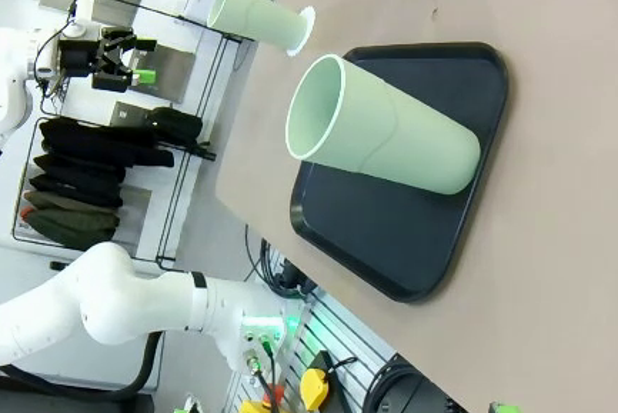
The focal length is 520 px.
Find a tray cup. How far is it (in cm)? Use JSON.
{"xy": [380, 130], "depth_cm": 36.8}
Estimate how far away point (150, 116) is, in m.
2.956
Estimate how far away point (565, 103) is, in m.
0.365
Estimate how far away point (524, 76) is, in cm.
40.4
